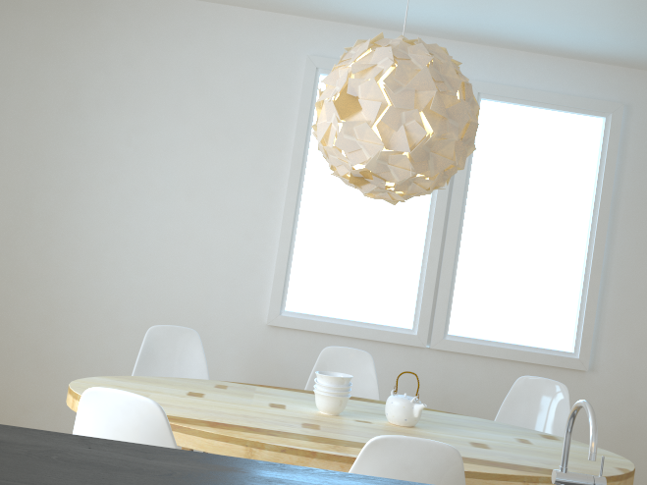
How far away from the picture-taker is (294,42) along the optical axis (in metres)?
5.05

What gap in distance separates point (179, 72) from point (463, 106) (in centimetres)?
239

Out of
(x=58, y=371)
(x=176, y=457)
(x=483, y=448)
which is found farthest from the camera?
(x=58, y=371)

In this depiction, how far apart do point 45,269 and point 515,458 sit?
3013mm

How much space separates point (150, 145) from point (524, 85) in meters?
2.22

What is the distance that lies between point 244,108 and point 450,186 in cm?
128

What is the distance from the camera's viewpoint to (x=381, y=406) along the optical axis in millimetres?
3810

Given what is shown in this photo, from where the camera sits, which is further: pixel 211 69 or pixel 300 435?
pixel 211 69

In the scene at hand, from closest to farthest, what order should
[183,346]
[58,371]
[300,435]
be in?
[300,435], [183,346], [58,371]

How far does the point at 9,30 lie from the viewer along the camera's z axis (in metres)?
5.01

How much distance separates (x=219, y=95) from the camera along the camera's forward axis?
5.04 meters

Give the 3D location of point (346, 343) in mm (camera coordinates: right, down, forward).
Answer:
(131, 582, 5051)

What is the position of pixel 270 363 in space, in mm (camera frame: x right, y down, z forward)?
(-306, 698, 5037)

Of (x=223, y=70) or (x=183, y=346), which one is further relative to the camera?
(x=223, y=70)

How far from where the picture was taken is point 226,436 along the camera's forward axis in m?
2.83

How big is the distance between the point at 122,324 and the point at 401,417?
219 cm

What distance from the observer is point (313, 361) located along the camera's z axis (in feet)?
16.6

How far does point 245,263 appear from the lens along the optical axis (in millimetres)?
5038

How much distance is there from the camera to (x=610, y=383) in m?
5.09

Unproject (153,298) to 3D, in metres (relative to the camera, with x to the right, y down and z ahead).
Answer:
(-0.98, 0.32, 5.02)

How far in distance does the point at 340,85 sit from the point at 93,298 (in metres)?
2.49

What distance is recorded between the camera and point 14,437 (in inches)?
61.5
